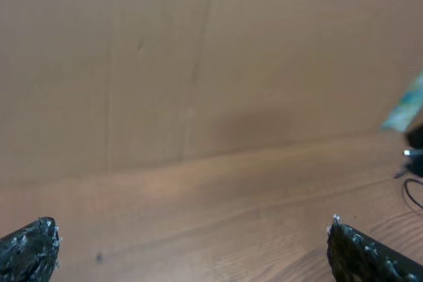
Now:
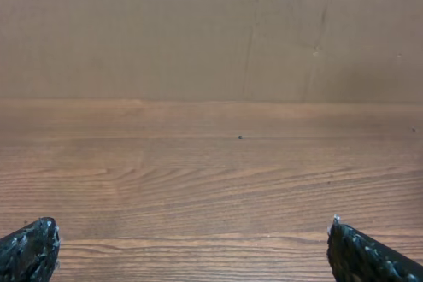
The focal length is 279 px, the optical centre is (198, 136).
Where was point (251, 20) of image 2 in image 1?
[104, 83]
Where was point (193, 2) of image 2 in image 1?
[9, 66]
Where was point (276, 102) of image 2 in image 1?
[149, 168]
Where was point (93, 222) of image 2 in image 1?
out of view
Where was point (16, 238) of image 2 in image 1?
on the gripper
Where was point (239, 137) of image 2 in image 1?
[99, 256]
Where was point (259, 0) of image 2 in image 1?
[111, 59]
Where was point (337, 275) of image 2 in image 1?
on the gripper
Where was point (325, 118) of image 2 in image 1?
[203, 187]
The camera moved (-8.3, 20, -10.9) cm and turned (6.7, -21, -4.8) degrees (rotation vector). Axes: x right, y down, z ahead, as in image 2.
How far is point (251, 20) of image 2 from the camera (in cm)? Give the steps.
In image 1: (104, 83)
Lens distortion: small
Corrected for the turn = (104, 83) rotated by (-6.7, 21, 4.8) degrees = (213, 115)
Disparity in y = 115 - 20 = 95 px
Pixels from centre = 115 - 136 = -21 px
Depth = (focal length * move down - pixels from centre * move ahead) / disparity = (279 * 20 - (-21) * (-10.9)) / 95 = (5580 - 228.9) / 95 = 5351.1 / 95 = 56.3 cm
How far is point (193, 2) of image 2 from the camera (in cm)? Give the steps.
In image 1: (9, 66)
Lens distortion: small
Corrected for the turn = (9, 66) rotated by (-6.7, 21, 4.8) degrees = (139, 99)
Disparity in y = 99 - 2 = 97 px
Pixels from centre = 99 - 136 = -37 px
Depth = (focal length * move down - pixels from centre * move ahead) / disparity = (279 * 20 - (-37) * (-10.9)) / 97 = (5580 - 403.3) / 97 = 5176.7 / 97 = 53.4 cm
